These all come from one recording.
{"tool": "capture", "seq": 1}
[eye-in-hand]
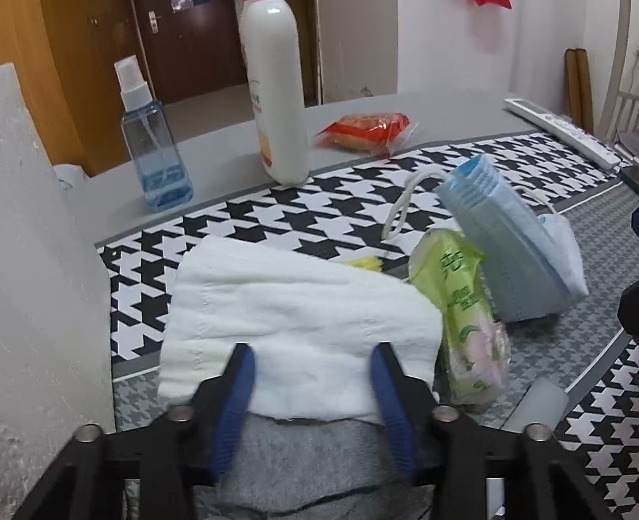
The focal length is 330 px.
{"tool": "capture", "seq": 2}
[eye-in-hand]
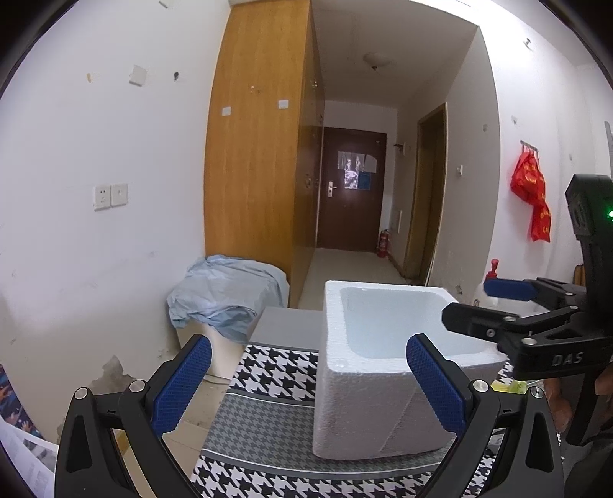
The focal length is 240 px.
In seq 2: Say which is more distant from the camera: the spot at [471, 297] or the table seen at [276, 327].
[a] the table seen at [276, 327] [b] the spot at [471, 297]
[b] the spot at [471, 297]
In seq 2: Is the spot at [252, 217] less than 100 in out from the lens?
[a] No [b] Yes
[b] Yes
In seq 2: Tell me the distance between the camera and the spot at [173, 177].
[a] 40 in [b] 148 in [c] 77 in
[a] 40 in
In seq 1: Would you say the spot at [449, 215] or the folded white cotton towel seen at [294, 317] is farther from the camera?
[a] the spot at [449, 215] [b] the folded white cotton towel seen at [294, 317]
[a] the spot at [449, 215]
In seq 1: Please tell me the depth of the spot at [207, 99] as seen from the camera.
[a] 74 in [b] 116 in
[b] 116 in
